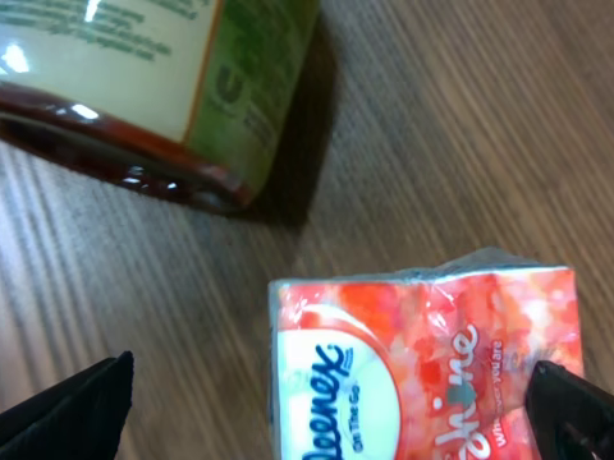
How much farther from the camera is the surface at (481, 36) than the surface at (31, 27)? Report lengths in cm. Just the number.
6.8
Is distance camera to the surface at (498, 348) smaller than 5 cm? True or false?
False
What's the length of the vector from the surface at (498, 348) to the surface at (31, 27)? Report lengths in cm. Just the number.
9.9
ok so the surface at (88, 262) and the surface at (58, 130), which one is further away from the camera in this shot
surface at (88, 262)
